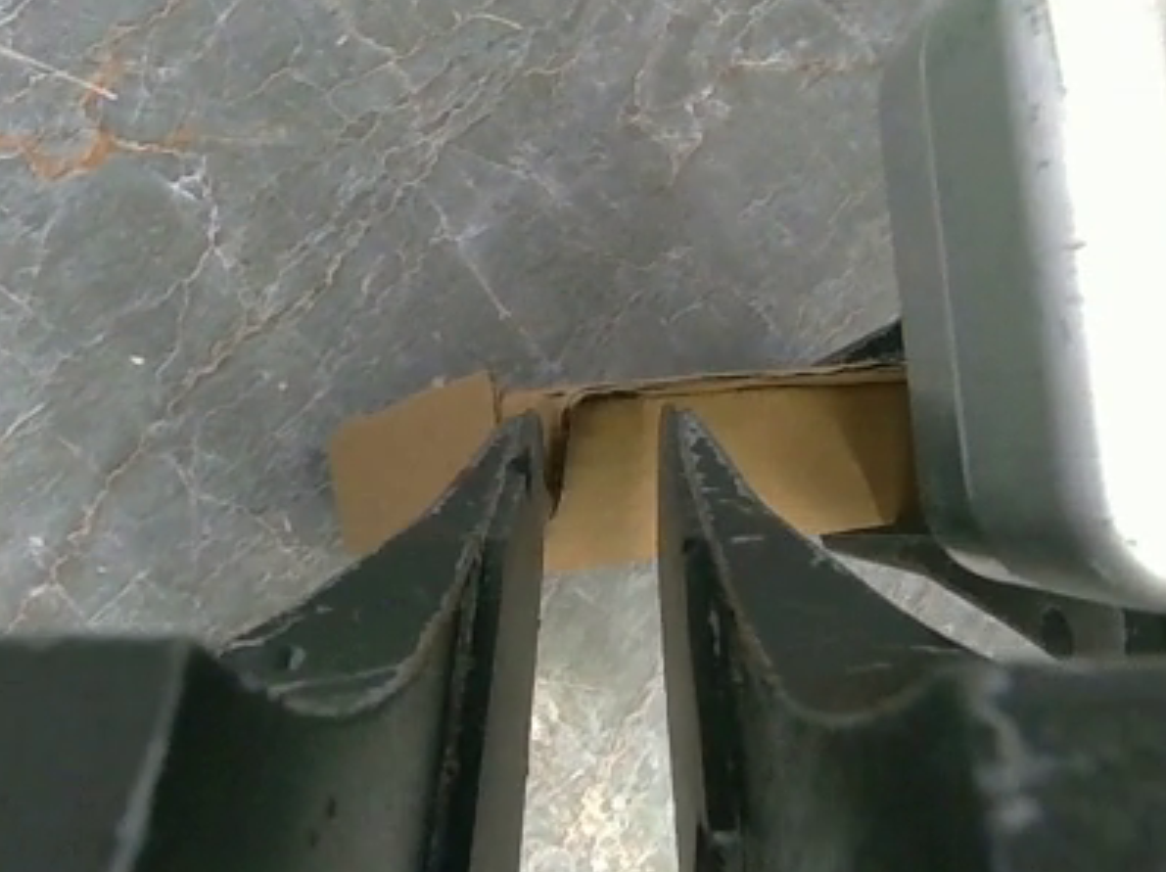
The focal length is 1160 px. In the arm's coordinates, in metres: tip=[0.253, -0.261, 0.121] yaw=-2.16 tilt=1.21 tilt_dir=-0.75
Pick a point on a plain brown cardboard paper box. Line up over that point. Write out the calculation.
Plain brown cardboard paper box: at (815, 438)
Spot straight below the gripper: (596, 446)
Gap right in the image ≈ 0.045 m
Gap up in the image ≈ 0.007 m
Image right, in the arm's axes = (cos(yaw), sin(yaw)) = (cos(-2.16), sin(-2.16)) = (-0.556, -0.831)
Image up, in the arm's axes = (-sin(yaw), cos(yaw)) = (0.831, -0.556)
Move = gap right × image right + gap up × image up = 0.045 × (-0.556, -0.831) + 0.007 × (0.831, -0.556) = (-0.019, -0.041) m
Target = tip + move = (0.253, -0.261) + (-0.019, -0.041) = (0.234, -0.302) m
Length of the move = √((-0.019)² + (-0.041)²) = 0.045 m
Lined up to begin with (within 0.02 m)? 0.045 ≥ 0.02, so no
